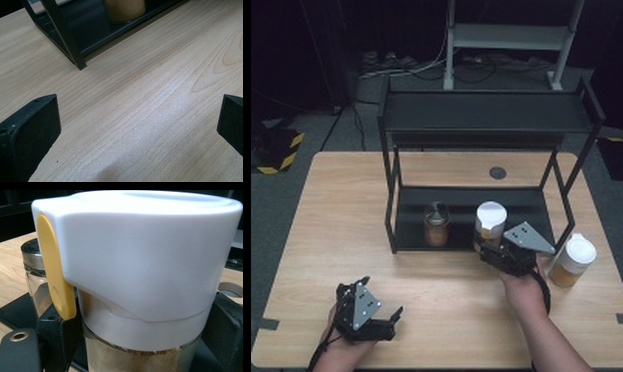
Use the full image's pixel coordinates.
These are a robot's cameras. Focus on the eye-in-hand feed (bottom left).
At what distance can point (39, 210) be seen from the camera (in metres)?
0.053

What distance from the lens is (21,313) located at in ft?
0.780

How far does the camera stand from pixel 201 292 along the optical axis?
0.060 metres

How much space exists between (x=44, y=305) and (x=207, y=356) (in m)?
0.168

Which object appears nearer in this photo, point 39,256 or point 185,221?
point 185,221

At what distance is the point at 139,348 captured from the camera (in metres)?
0.066

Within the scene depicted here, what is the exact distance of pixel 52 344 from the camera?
0.231 ft

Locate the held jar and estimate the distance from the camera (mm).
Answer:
[38, 274], 155 mm

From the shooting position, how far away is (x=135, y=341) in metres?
0.064

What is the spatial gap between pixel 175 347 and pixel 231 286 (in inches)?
13.69

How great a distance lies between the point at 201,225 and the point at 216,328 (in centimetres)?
5.2

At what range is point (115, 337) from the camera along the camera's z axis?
0.066m

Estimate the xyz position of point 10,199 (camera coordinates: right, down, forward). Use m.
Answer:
(-0.127, -0.093, 0.215)

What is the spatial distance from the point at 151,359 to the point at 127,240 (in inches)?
1.83

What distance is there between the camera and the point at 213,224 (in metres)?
0.048

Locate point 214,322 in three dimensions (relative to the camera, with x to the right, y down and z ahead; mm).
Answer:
(41, 18, 81)

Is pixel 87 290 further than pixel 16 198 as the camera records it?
No

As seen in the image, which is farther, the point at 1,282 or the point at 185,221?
the point at 1,282
